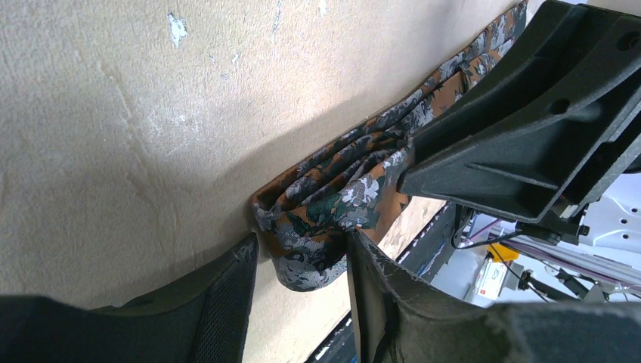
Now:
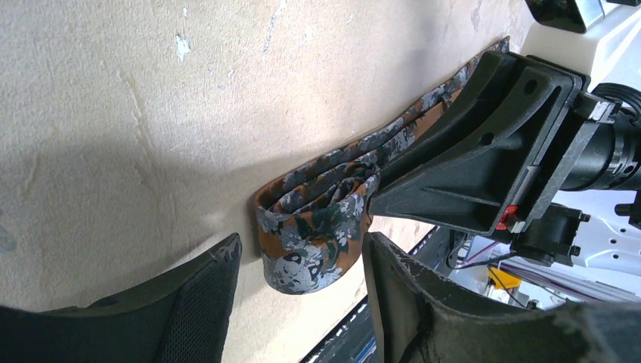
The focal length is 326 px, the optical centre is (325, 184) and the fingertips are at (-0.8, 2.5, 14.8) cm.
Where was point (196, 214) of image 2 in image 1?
[201, 222]
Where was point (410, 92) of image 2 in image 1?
[427, 63]
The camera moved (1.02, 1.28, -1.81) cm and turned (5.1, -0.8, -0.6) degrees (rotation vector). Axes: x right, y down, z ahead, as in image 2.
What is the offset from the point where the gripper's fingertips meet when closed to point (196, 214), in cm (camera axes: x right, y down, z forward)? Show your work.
Match in image 1: (201, 222)
Lens distortion: small
Corrected for the turn = (201, 222) rotated by (-5.1, 0.8, 0.6) degrees = (204, 250)
Shift in y = 250 − 214 = 36 px
Pixels from centre = 250 − 184 = 66 px
Depth = (focal length × move down − pixels from centre × move ahead) / shift = (326 × 1.28 − 66 × (-1.81)) / 36 = (417.28 − (-119.46)) / 36 = 536.74 / 36 = 14.9 cm
Right of the camera = (x − centre x) × depth / focal length = (196 − 325) × 14.9 / 326 = -5.9 cm
Down from the camera = (y − centre y) × depth / focal length = (214 − 184) × 14.9 / 326 = 1.4 cm
From the fingertips = (right, down, depth) − fingertips = (-5.9, 1.4, 14.9) − (-0.8, 2.5, 14.8) = (-5.1, -1.1, 0.1) cm
If I closed now, would that point be between the fingertips? no
